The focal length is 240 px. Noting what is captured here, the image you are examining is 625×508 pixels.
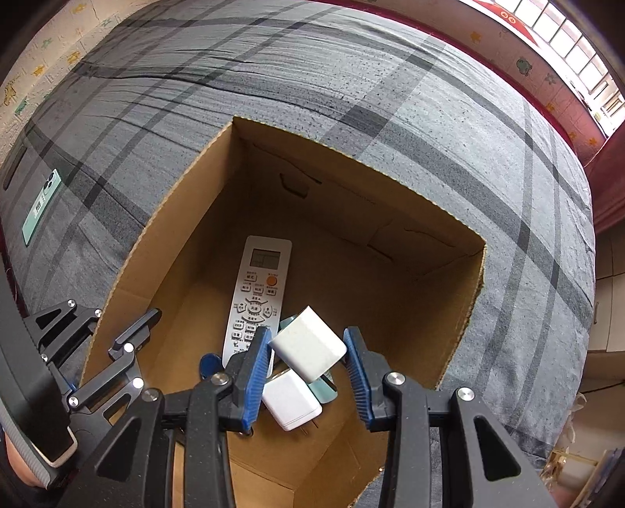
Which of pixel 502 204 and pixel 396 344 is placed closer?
pixel 396 344

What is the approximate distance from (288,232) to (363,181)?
0.373 ft

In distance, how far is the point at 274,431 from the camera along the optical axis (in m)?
0.207

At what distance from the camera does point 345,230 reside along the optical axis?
233 millimetres

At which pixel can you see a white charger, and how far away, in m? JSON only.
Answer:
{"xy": [309, 344], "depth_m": 0.113}

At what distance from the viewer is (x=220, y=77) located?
314 mm

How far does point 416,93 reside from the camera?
311 millimetres

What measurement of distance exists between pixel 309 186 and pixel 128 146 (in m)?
0.337

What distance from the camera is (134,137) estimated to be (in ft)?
0.914

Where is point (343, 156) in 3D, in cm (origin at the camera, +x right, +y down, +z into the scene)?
(2.3, -7.6, 14.6)

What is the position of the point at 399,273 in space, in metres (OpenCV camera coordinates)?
(0.096, 0.003, 0.243)

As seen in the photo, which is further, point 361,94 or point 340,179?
point 361,94

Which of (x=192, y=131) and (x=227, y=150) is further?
(x=192, y=131)

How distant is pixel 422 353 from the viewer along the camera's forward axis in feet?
0.519

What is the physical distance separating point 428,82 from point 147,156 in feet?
1.715

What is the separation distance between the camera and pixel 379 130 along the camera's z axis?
0.934ft

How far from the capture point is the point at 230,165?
0.180m

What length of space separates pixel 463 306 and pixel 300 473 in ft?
0.771
